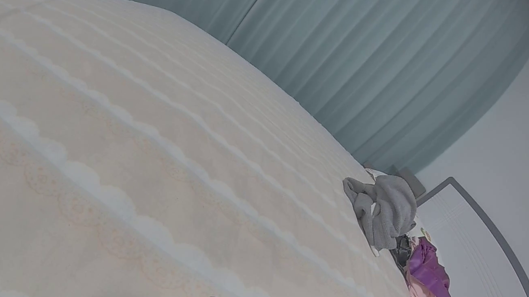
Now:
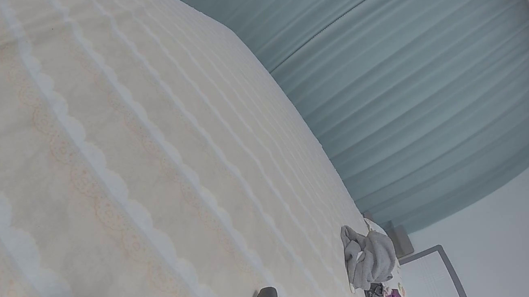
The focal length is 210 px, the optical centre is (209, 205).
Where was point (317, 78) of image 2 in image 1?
[276, 36]
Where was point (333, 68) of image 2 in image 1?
[290, 21]
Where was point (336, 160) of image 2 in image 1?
[319, 115]
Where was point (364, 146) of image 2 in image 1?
[345, 93]
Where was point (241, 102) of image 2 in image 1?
[172, 62]
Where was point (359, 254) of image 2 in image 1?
[373, 207]
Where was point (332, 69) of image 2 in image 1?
[288, 22]
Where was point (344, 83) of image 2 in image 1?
[305, 34]
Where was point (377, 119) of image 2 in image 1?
[351, 62]
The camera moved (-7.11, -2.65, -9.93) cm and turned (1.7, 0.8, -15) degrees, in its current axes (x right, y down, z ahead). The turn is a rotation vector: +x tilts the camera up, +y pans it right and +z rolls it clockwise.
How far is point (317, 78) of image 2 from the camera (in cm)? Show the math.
Same point in image 1: (276, 36)
Lens distortion: too large to triangulate
Depth by eye ≈ 122.3 cm
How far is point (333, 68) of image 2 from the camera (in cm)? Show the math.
Same point in image 1: (290, 21)
Lens distortion: too large to triangulate
Depth by eye ≈ 114.3 cm
